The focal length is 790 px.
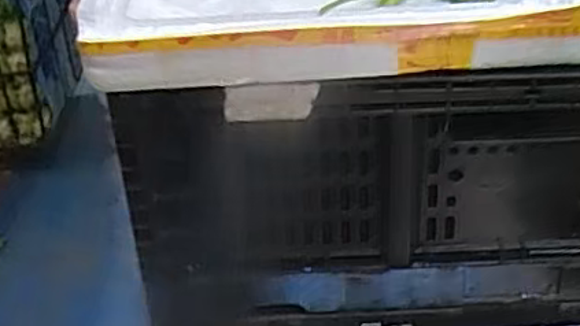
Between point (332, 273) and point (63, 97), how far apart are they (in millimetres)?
1841

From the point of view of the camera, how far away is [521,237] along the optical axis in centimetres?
63.2

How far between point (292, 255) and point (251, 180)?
0.08 metres

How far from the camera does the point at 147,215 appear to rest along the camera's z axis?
642 mm

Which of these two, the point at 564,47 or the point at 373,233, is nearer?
the point at 564,47

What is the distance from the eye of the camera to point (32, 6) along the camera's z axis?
2.23 meters

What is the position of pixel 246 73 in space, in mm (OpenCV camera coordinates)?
(-29, -62, 549)

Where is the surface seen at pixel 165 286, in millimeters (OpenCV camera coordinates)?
(-98, 98, 672)

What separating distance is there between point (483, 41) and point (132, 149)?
0.873ft

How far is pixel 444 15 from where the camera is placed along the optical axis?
530mm

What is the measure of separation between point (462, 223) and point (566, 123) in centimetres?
11.9

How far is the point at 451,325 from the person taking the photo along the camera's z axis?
670 millimetres

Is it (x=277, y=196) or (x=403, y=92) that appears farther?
(x=277, y=196)

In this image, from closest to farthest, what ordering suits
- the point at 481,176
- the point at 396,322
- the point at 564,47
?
the point at 564,47, the point at 481,176, the point at 396,322

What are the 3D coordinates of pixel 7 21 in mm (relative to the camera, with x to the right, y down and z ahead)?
(-716, -367, 2116)

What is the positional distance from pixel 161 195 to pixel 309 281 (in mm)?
139

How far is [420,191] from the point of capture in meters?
0.62

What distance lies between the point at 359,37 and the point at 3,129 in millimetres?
1828

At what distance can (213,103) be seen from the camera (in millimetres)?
570

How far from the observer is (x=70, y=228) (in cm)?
213.3

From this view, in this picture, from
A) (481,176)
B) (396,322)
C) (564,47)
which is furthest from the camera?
(396,322)

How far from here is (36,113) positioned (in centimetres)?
217.3
